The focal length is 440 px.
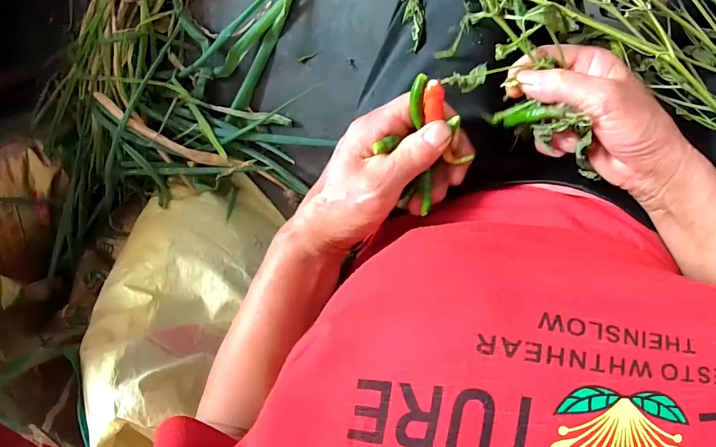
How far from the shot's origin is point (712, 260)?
0.669 feet

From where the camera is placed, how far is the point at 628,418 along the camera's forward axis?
0.132 metres

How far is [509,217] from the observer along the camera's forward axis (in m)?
0.249

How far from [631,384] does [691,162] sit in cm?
14.4

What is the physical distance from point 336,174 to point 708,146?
263 millimetres

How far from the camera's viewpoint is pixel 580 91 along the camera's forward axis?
0.672 ft

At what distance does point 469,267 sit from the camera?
182 millimetres

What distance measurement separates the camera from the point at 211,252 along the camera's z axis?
2.267 feet

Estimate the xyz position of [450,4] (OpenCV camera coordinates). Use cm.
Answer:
(5.5, -14.5, 25.7)

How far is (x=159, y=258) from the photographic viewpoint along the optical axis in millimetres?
664

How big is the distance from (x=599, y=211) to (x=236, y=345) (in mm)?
264

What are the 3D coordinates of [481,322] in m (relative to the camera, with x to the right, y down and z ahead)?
(0.048, 0.040, 0.165)

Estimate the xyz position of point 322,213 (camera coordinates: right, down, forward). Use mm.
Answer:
(-21, -6, 263)

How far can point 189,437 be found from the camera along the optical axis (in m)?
0.236

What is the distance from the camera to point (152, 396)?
1.341ft
